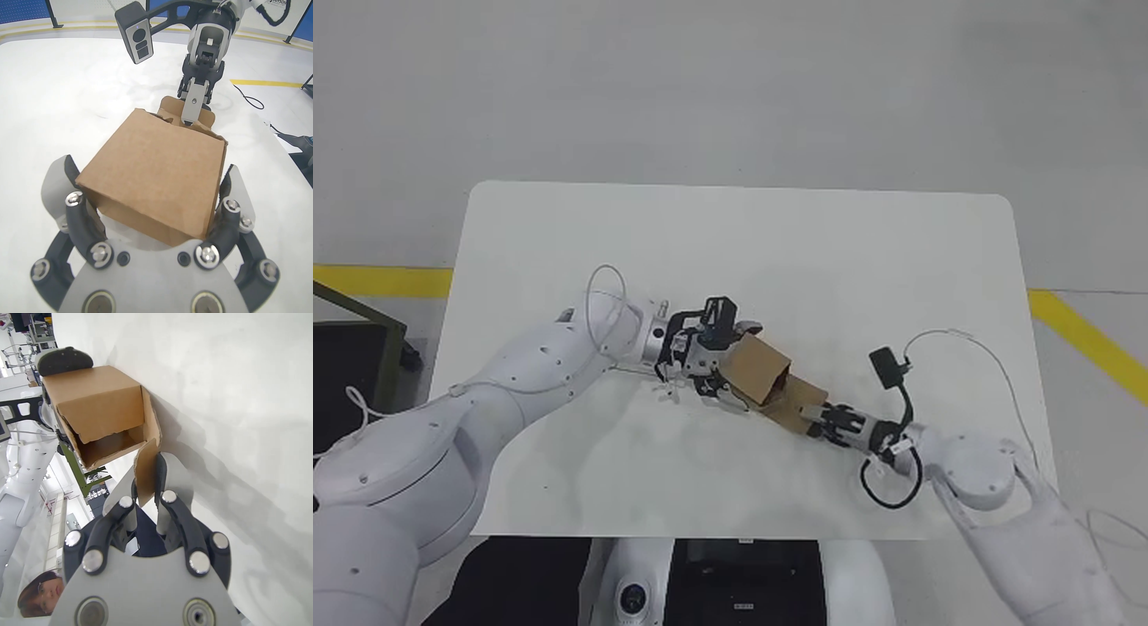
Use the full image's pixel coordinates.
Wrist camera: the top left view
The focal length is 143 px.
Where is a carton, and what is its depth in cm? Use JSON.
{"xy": [155, 178], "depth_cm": 8.9}
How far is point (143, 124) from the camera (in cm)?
11.4
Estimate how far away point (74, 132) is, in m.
0.203
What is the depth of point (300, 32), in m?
2.796
